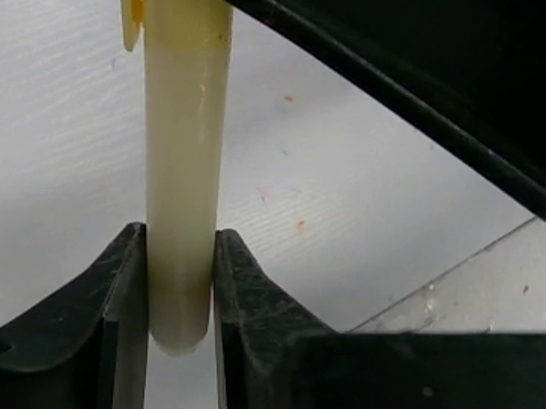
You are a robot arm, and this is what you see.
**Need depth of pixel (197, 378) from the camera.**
I'd say 30.9 cm.

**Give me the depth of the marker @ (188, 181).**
Estimated at 10.4 cm.

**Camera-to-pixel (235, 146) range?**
The camera is 31.0 cm from pixel (235, 146).

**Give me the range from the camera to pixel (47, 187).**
Depth: 26.3 cm.

